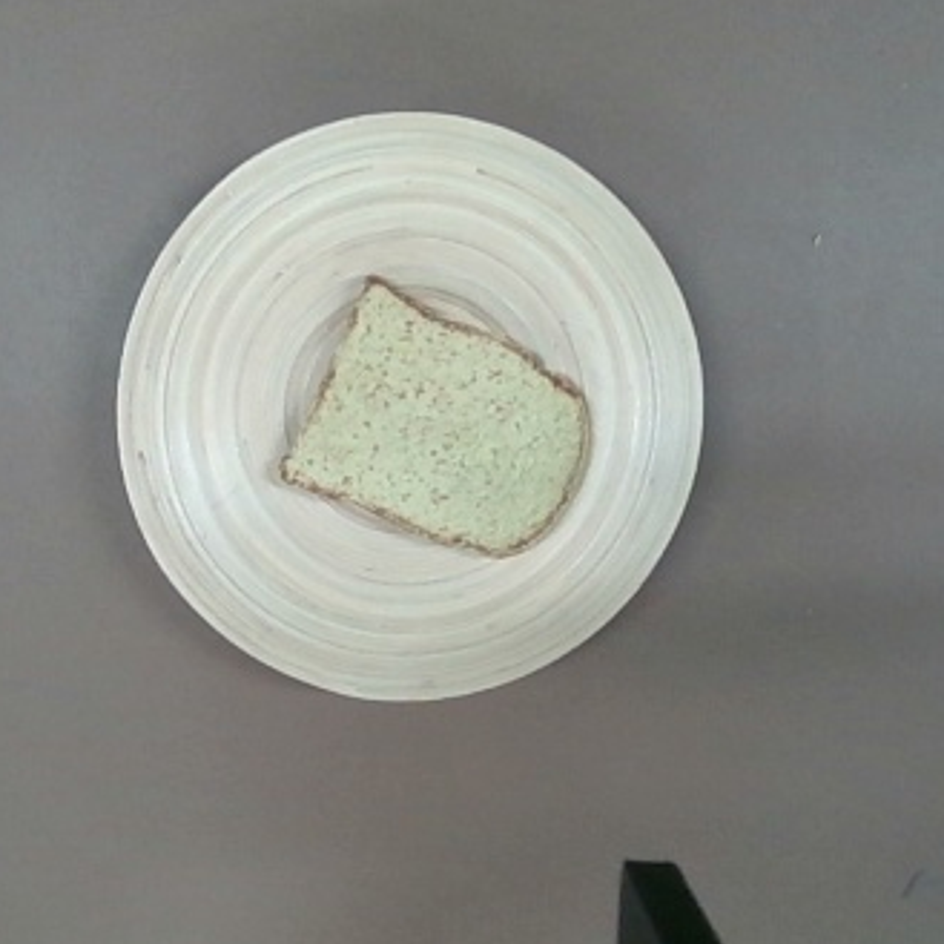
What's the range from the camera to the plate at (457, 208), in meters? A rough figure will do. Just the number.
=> 0.58
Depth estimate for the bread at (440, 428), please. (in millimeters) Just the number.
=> 587
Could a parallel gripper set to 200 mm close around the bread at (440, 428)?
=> yes
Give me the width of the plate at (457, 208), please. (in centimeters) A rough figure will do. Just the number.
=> 30
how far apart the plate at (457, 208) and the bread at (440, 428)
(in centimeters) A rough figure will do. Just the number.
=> 12
